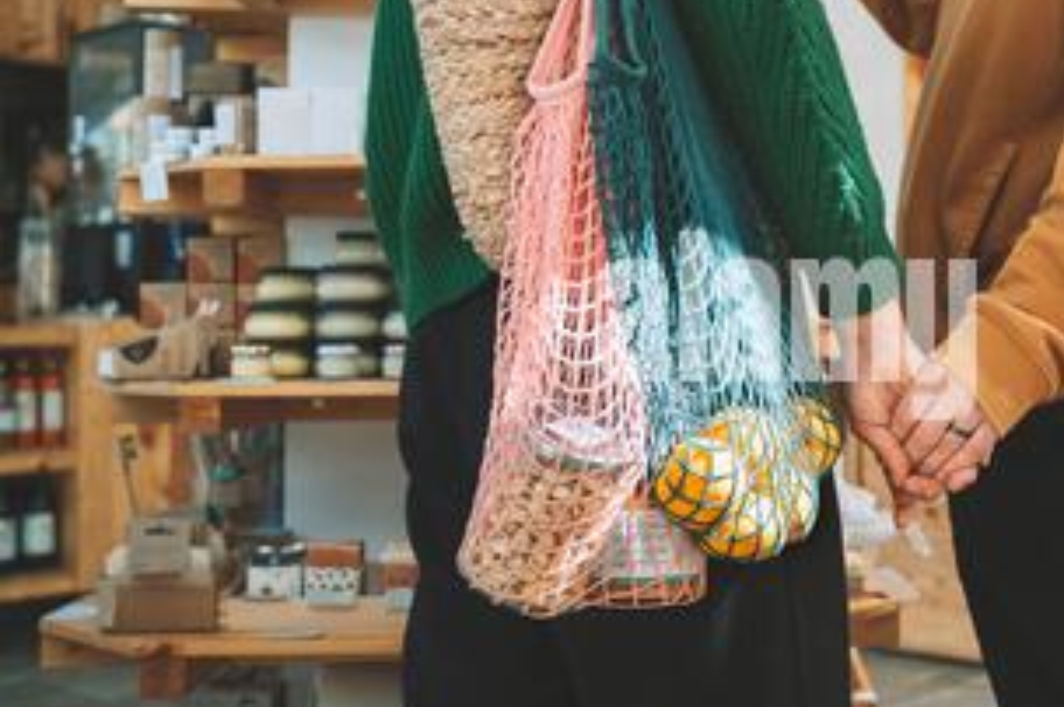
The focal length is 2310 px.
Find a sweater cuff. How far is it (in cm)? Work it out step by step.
Pixel: (999, 369)
Edge pixels: (957, 327), (1030, 411)
Size in pixels = sqrt((1030 - 957)^2 + (411 - 327)^2) = 111 px
Actual size ≈ 11.3 cm
Depth = focal length * actual size / size in pixels = 2310 * 11.3 / 111 = 235.2 cm
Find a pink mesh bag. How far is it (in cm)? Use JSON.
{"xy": [565, 376], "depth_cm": 203.1}
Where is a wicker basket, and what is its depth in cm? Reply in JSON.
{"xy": [484, 50], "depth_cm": 211.0}
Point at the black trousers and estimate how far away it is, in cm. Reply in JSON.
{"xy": [610, 680], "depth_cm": 210.3}
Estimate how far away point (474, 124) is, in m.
2.114
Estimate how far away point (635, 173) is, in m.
2.046
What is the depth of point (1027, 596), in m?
2.650
